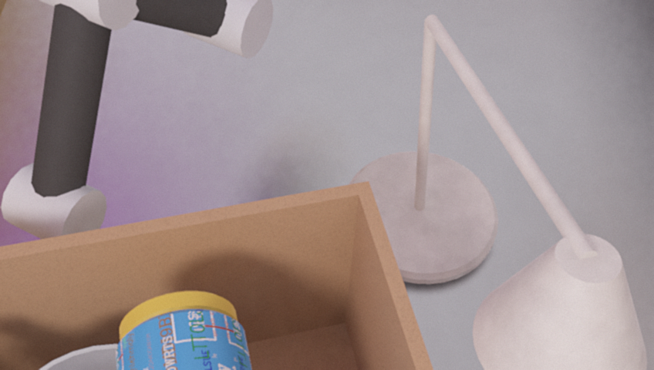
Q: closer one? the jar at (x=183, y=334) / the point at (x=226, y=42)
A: The jar at (x=183, y=334)
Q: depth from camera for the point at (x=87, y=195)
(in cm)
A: Approximately 61.1 centimeters
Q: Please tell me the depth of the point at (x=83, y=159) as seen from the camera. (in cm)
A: Approximately 60.2 centimeters
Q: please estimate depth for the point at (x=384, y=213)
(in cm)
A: Approximately 80.5 centimeters
